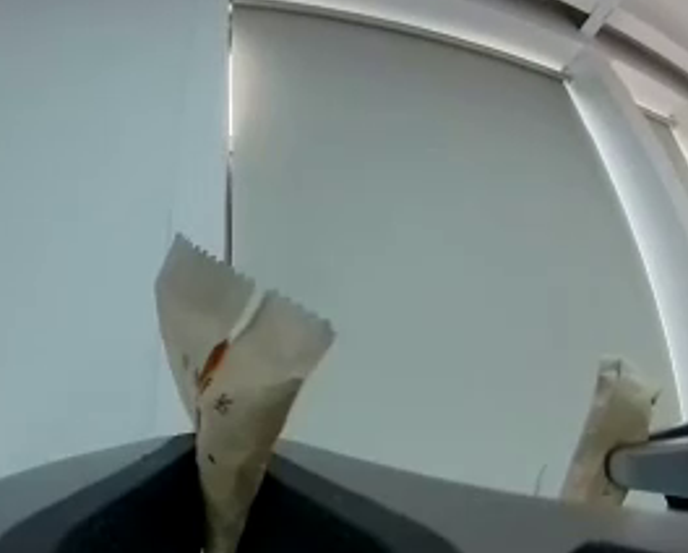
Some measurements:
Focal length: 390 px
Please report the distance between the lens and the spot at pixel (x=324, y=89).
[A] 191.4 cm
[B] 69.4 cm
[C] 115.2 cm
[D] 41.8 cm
C

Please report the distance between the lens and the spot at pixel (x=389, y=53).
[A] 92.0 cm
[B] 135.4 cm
B

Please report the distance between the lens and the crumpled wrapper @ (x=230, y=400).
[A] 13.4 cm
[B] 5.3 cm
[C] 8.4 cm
C

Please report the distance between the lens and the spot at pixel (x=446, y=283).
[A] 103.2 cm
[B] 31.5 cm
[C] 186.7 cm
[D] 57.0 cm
A

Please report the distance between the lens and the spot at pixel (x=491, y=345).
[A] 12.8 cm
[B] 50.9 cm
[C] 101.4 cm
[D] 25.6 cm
C

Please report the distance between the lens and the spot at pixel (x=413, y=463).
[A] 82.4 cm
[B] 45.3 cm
A

